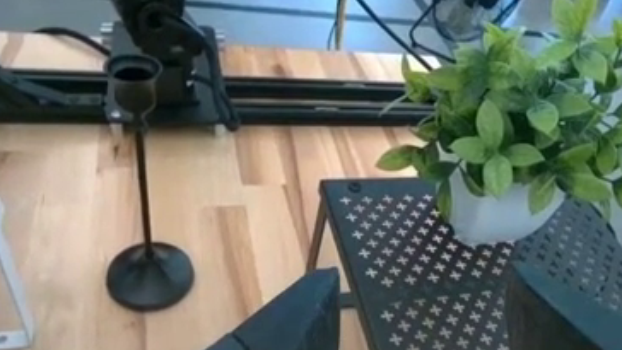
depth to the surface at (205, 245): 51.6 centimeters
farthest of the surface at (282, 224) and the surface at (40, 301): The surface at (282, 224)
the surface at (82, 175) range from camera: 56.2 centimeters
d(the surface at (257, 24), the surface at (205, 245)): 229.8 centimeters
